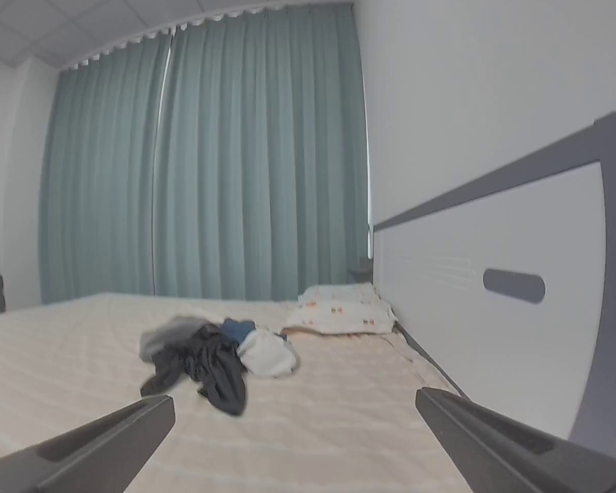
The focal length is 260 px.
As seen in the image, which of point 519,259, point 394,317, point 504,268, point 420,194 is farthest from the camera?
point 394,317

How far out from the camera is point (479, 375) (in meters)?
0.419

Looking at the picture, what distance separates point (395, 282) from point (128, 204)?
2.185m

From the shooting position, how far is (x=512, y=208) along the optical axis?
35.6 centimetres

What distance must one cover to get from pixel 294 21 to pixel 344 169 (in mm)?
1444

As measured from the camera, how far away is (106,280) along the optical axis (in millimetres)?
2005

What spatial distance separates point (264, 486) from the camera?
0.277m

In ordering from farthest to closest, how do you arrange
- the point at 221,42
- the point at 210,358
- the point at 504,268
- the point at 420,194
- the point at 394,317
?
the point at 221,42
the point at 394,317
the point at 420,194
the point at 210,358
the point at 504,268

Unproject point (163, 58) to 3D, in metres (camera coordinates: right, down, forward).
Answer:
(-1.305, -1.790, 1.977)

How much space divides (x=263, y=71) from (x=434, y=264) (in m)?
2.050

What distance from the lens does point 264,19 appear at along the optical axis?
193.9 cm

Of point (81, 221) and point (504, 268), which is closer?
point (504, 268)

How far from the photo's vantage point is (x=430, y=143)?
705mm

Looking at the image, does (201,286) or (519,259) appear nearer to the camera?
(519,259)

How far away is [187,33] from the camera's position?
6.468 feet

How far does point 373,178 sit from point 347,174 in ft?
1.059

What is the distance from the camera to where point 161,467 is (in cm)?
28.3

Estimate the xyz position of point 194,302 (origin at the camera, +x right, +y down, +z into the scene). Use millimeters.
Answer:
(-680, 335, 1483)

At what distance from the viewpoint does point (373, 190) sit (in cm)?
168.2

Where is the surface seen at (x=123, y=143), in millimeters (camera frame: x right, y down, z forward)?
(-1650, -959, 1993)

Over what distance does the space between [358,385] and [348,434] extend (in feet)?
0.610

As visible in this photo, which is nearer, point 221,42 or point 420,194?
point 420,194

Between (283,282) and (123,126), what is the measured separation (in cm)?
204.9
